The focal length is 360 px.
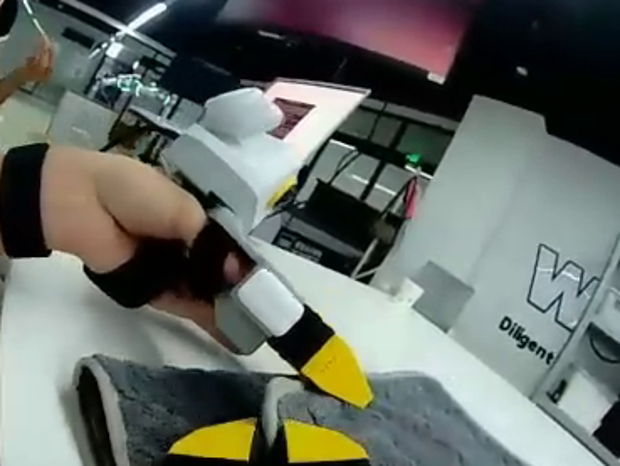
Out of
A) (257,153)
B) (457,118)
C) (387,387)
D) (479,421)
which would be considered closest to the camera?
(257,153)

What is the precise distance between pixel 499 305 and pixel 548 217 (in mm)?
797

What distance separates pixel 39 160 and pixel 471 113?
3.25 metres

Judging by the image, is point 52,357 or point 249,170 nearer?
point 52,357

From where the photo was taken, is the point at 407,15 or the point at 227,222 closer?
the point at 227,222

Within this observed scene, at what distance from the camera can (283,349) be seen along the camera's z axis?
154mm

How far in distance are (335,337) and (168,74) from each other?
274.0 centimetres

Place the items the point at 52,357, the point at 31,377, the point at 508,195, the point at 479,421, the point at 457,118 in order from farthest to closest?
the point at 457,118, the point at 508,195, the point at 479,421, the point at 52,357, the point at 31,377

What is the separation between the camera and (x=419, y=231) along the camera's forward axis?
2.79m

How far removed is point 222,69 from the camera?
242.2 cm

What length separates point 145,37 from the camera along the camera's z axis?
4.69 m

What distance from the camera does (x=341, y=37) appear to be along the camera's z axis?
623 millimetres

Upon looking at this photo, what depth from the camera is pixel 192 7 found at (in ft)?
13.08

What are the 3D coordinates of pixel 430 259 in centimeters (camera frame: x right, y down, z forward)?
(94.7, 19.6, 265.7)

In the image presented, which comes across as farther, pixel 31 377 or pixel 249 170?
pixel 249 170

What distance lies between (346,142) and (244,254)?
4.53m

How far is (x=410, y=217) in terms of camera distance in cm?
284.0

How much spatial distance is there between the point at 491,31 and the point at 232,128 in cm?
282.8

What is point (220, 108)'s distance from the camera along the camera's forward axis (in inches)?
7.50

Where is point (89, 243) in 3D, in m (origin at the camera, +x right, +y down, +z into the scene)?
(-0.109, 0.004, 0.154)

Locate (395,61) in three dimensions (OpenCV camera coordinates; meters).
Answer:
(0.163, -0.310, 0.581)

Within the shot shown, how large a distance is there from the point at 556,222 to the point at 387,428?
283.4 cm

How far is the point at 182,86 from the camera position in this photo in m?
2.36
